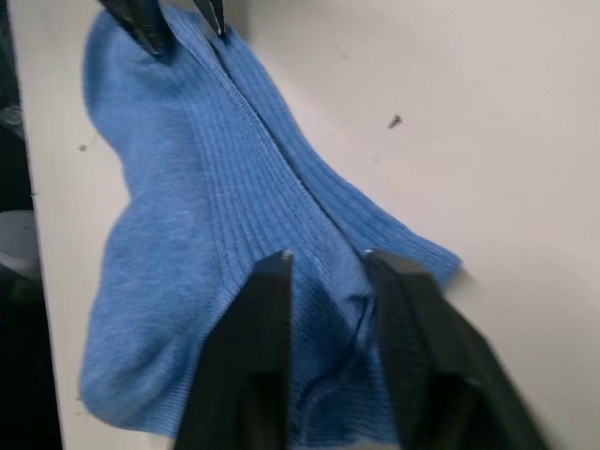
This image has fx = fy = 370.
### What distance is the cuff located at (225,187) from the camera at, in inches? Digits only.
5.5

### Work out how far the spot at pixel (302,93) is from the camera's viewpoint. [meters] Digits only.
0.164

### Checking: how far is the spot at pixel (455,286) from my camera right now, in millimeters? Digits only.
112

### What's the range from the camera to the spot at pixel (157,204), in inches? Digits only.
5.5

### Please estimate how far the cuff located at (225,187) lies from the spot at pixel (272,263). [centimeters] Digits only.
6.3

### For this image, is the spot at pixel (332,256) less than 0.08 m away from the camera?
no

